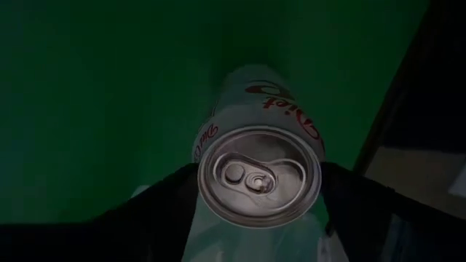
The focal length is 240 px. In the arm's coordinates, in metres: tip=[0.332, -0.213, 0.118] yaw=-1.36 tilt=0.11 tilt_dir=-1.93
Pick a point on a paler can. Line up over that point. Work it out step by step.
Paler can: at (259, 151)
Going straight down, the gripper lands at: (256, 174)
Offset right in the picture ~ 0.000 m
Offset up in the picture ~ 0.014 m
Picture right, in the arm's axes = (cos(yaw), sin(yaw)) = (cos(-1.36), sin(-1.36)) = (0.209, -0.978)
Picture up, in the arm's axes = (-sin(yaw), cos(yaw)) = (0.978, 0.209)
Move = offset right * picture right + offset up * picture up = 0.000 * (0.209, -0.978) + 0.014 * (0.978, 0.209) = (0.014, 0.003) m
Goal = tip + move = (0.332, -0.213) + (0.014, 0.003) = (0.346, -0.210) m
Distance to move = sqrt(0.014**2 + 0.003**2) = 0.014 m
Lined up before the move (within 0.02 m)? 0.014 < 0.02, so yes
